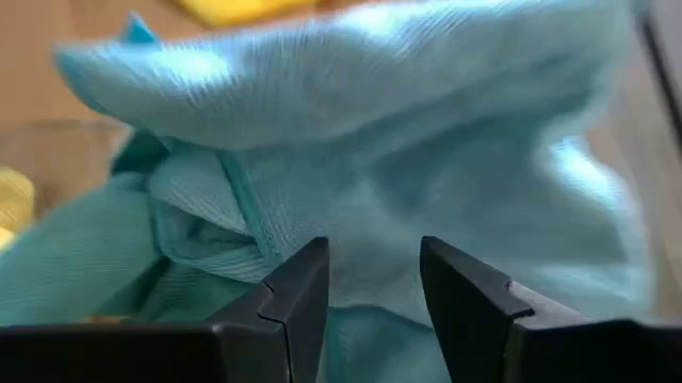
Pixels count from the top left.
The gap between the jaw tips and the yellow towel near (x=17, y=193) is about 21cm.
